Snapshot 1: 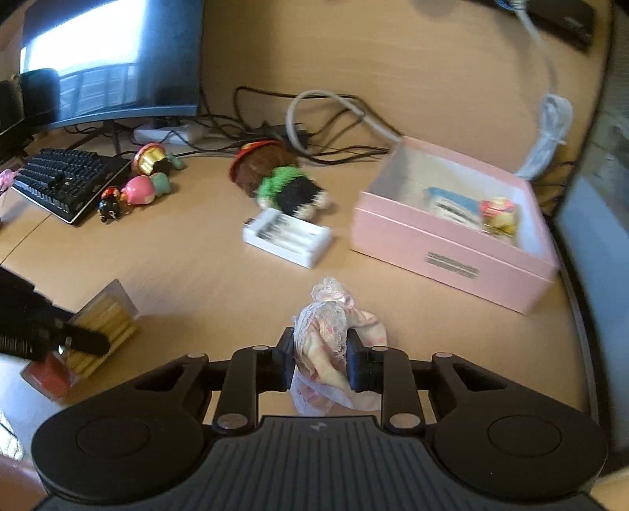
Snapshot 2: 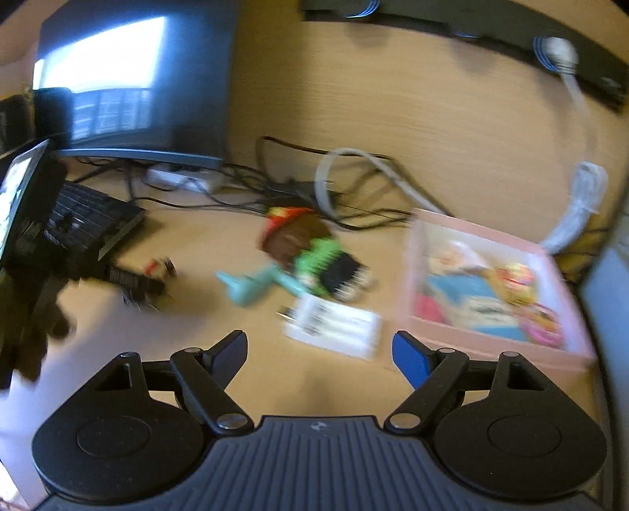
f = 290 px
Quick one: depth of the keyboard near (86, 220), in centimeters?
32.3 centimetres
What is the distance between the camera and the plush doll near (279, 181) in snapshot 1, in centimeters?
30.6 centimetres
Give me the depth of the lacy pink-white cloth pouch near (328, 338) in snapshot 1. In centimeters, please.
12.2 centimetres
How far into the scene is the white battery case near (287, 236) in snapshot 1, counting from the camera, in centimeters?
28.3 centimetres
